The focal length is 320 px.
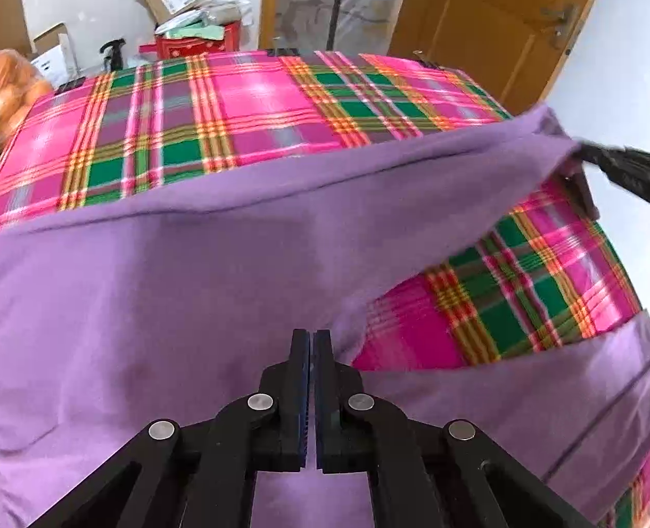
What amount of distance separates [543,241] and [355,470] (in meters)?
0.31

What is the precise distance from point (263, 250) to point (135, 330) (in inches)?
3.67

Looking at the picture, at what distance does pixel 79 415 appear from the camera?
125mm

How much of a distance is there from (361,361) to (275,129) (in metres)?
0.22

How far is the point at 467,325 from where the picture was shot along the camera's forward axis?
20.8 cm

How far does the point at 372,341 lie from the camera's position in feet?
0.63

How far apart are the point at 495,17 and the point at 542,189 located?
1047mm

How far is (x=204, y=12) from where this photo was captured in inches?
28.27

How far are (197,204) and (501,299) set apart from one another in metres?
0.24

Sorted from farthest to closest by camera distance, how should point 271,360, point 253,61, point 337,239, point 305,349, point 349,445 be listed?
1. point 253,61
2. point 337,239
3. point 271,360
4. point 305,349
5. point 349,445

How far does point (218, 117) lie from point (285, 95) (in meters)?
0.09

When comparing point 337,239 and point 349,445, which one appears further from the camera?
point 337,239

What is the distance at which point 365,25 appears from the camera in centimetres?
138.6

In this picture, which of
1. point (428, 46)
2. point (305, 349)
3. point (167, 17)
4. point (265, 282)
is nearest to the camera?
point (305, 349)

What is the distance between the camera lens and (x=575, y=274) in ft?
0.85

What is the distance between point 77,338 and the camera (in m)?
0.15

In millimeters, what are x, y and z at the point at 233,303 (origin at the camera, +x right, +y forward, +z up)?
(-52, 177, -23)

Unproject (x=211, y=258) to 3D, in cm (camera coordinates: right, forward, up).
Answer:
(-7.0, 18.9, 0.3)

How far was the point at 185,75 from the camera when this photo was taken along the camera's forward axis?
1.073 ft

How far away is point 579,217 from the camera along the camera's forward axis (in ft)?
1.04

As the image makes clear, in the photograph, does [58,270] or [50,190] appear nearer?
[58,270]

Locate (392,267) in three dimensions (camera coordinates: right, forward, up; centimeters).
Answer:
(4.4, 20.5, -0.2)
